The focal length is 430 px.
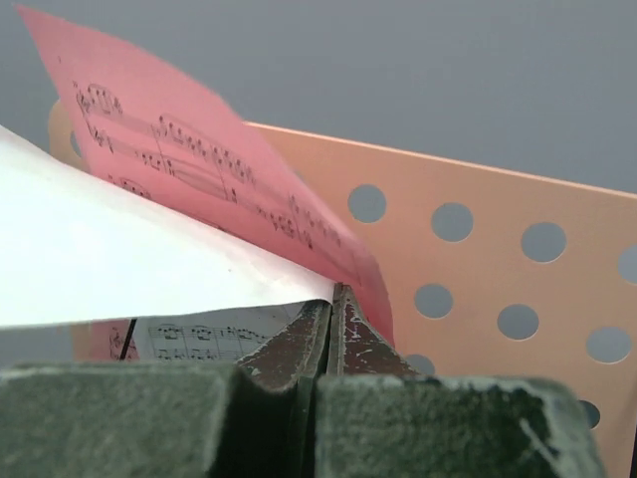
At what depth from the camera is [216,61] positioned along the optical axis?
64.6cm

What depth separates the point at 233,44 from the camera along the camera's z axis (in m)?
0.637

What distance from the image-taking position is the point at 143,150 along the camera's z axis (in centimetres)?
15.2

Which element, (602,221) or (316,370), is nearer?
(316,370)

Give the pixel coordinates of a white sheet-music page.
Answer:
[83, 259]

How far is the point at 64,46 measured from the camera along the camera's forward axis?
14.5 cm

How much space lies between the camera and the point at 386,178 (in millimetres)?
207

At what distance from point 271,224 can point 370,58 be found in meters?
0.580

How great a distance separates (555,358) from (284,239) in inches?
6.07

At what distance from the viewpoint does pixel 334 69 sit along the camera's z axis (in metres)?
0.657

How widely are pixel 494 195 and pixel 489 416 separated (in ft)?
0.590

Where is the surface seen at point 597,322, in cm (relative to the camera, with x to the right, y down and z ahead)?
(13.4, 4.0, 19.4)

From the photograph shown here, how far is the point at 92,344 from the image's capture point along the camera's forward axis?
0.293 m

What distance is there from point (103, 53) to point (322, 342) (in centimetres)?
11.7

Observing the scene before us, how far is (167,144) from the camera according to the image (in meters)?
0.148

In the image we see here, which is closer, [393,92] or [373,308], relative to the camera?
[373,308]

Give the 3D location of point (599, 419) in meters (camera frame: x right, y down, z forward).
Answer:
(0.144, 0.093, 0.207)

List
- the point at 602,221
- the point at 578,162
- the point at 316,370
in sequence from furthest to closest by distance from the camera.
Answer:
the point at 578,162
the point at 602,221
the point at 316,370
